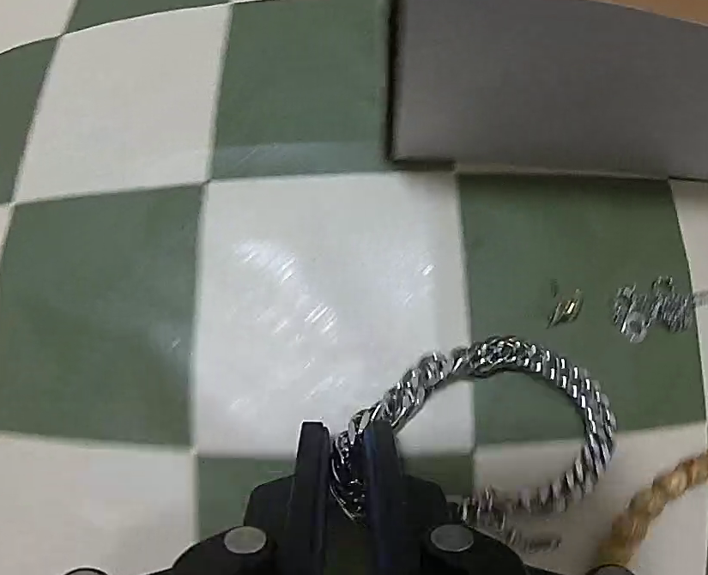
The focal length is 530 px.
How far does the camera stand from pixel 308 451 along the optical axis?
106mm

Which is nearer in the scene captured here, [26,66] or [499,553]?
[499,553]

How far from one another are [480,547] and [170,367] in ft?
0.328

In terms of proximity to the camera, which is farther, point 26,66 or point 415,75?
point 26,66

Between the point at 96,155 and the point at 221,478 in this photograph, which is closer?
the point at 221,478

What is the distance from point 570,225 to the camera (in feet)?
0.489

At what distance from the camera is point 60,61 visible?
0.576 ft

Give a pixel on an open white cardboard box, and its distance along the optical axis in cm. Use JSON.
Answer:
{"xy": [613, 94], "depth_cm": 13.2}

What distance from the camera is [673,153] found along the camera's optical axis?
14.4 cm

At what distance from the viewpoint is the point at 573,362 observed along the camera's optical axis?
13.8 cm

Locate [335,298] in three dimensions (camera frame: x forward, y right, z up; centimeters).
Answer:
(14.5, -0.5, -0.3)

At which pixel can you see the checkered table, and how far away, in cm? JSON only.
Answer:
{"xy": [115, 266], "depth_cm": 15.0}

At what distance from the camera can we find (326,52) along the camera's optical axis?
169 mm

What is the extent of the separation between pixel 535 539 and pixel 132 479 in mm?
112

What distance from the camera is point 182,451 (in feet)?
0.440

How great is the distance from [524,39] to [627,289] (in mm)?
78

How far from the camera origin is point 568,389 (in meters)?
0.135

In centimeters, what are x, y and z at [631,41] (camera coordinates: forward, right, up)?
(11.3, 7.2, 6.4)

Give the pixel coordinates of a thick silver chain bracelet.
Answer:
[561, 395]

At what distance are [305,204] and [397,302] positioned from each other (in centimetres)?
4.0
